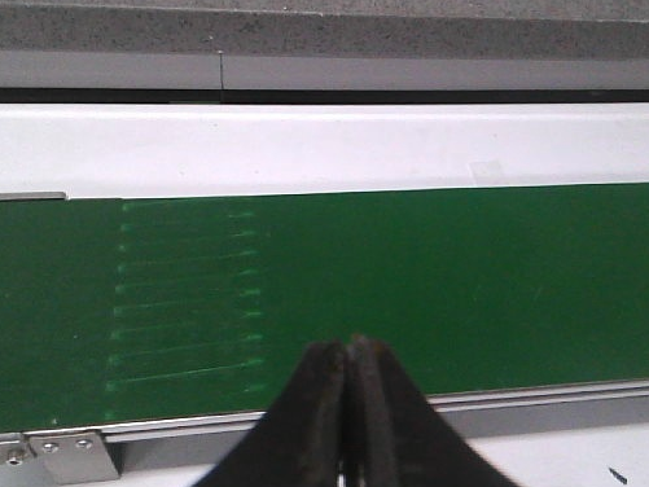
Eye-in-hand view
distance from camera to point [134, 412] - 323 millimetres.
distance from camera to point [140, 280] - 370 millimetres.
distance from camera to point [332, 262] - 388 millimetres.
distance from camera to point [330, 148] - 545 millimetres.
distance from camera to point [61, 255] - 375 millimetres.
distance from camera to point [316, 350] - 112 millimetres.
